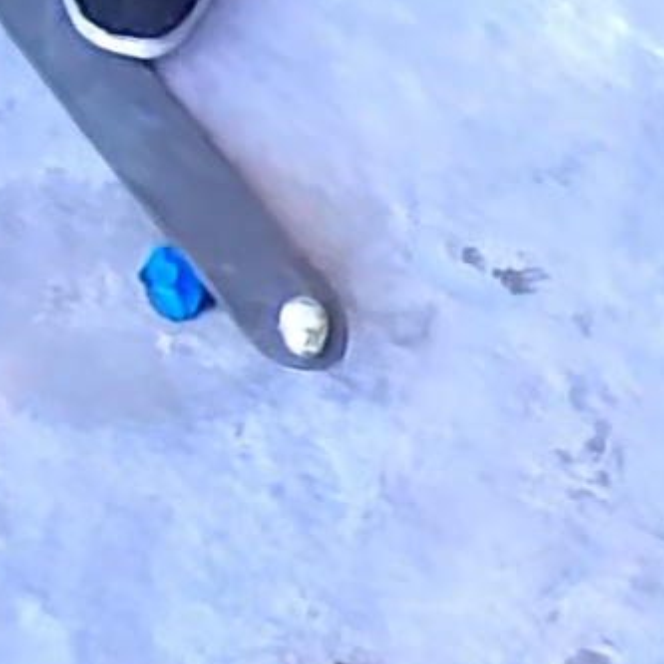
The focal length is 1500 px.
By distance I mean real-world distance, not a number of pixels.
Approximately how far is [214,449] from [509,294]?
0.564ft

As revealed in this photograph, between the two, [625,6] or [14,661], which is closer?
[14,661]

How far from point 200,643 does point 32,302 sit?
0.19 m

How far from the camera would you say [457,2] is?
2.662 ft

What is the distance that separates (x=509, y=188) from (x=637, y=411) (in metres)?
0.13

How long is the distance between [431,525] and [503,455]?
5.1 cm

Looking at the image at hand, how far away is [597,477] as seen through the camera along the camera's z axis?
759 millimetres

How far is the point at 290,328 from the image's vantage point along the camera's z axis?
0.70 metres

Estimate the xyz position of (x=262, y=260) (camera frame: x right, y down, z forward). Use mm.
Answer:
(-35, -36, 759)

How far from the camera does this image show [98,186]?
777mm

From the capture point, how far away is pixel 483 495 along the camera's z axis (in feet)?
2.48

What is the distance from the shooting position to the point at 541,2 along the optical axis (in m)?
0.81

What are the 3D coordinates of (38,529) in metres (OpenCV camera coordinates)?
(-0.147, 0.099, 0.748)

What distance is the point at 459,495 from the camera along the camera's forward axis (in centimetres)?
75.5

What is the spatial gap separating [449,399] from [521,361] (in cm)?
4.2

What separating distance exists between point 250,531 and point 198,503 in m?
0.03

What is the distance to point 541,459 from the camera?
0.76m

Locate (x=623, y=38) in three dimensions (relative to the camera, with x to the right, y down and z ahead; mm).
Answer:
(157, -158, 812)

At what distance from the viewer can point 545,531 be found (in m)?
0.75
